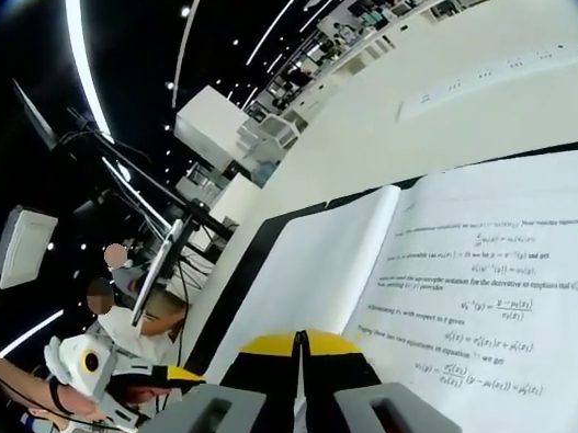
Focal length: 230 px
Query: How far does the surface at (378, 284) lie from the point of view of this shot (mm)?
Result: Roughly 112 millimetres.
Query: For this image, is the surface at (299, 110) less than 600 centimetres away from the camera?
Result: Yes.
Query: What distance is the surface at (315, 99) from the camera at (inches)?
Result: Roughly 95.6 inches.
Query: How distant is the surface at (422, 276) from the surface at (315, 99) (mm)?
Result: Roughly 2727 millimetres.
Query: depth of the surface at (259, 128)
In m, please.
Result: Roughly 3.363 metres.
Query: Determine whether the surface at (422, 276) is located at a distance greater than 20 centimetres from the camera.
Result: No.
